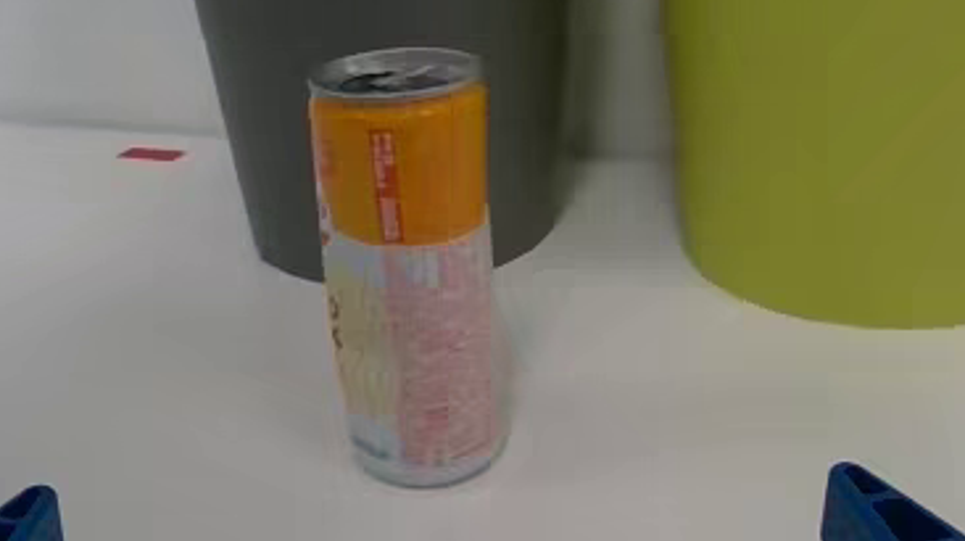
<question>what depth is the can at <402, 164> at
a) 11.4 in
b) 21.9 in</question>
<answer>a</answer>
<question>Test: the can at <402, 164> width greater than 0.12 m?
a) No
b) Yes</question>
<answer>a</answer>
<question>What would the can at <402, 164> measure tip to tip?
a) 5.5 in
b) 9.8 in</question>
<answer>a</answer>
